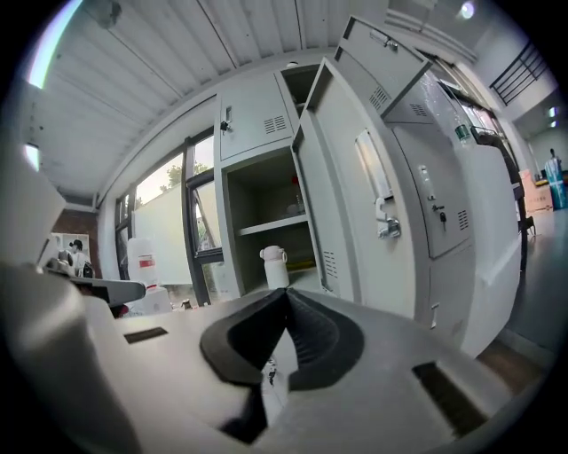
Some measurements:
point [213, 212]-point [339, 136] closer to camera: point [339, 136]
depth to point [368, 302]: 18 cm
camera-nearest of point [388, 184] and point [217, 136]: point [388, 184]
point [241, 266] distance from lens: 42 cm
